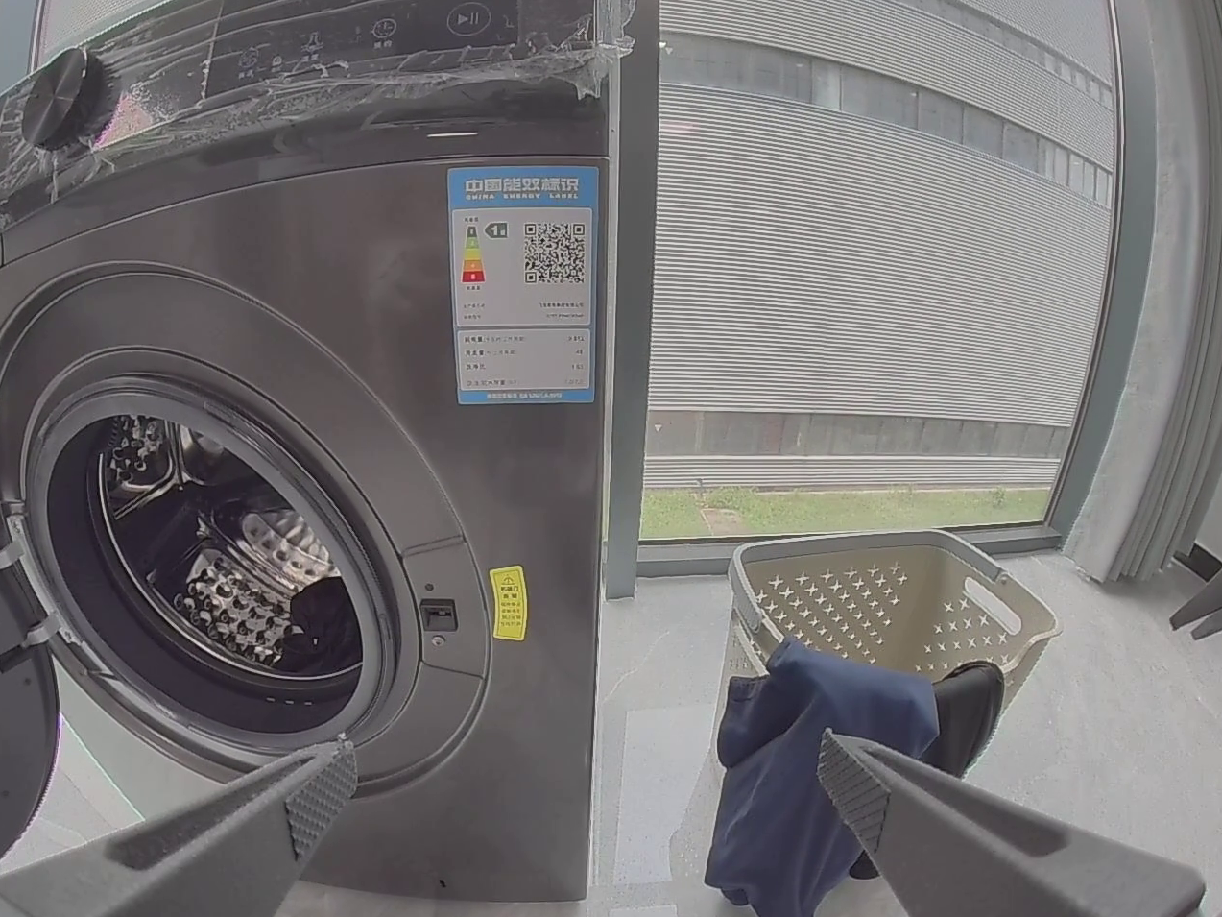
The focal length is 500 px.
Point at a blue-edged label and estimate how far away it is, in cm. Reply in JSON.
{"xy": [523, 223], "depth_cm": 20.1}
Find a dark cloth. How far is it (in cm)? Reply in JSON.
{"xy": [779, 853], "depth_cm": 38.7}
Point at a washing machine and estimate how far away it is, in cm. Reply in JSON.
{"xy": [254, 284], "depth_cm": 20.6}
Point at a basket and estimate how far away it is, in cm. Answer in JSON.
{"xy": [907, 602], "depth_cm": 66.0}
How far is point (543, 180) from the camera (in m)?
0.193
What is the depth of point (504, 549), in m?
0.272
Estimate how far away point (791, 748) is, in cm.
38.9
